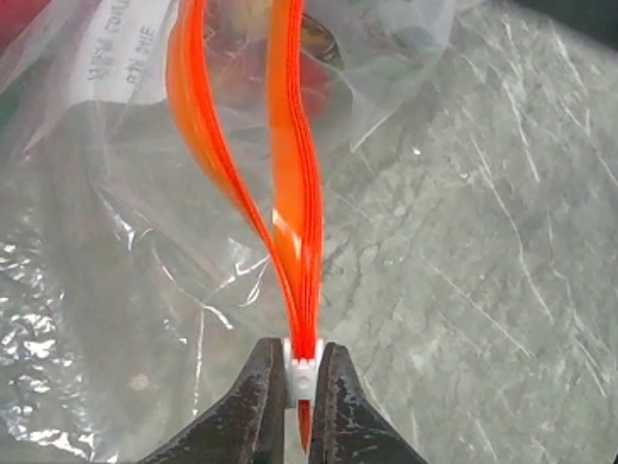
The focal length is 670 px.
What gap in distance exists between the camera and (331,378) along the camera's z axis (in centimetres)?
12.2

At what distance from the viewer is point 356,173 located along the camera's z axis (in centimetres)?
38.6

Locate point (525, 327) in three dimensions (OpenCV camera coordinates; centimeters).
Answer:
(13.0, 5.7, 38.8)

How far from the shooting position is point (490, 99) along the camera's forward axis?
1.539 feet

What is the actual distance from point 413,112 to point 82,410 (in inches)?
10.69

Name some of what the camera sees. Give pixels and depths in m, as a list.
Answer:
- zip-top bag (51, 297): 0.285 m

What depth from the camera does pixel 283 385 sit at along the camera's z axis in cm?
12.7

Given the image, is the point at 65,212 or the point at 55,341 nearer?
the point at 55,341

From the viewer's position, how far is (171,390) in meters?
0.287

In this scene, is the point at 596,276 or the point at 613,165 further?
the point at 613,165

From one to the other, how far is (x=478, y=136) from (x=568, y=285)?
115 mm

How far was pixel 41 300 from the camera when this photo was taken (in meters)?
0.283

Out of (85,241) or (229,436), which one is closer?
(229,436)

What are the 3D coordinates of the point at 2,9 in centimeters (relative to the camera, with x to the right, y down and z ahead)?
(-14.6, -10.5, 32.8)

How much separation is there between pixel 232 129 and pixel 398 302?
0.126 m

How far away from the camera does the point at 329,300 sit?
0.340 metres

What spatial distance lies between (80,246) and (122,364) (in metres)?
0.058

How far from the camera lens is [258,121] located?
1.139 ft
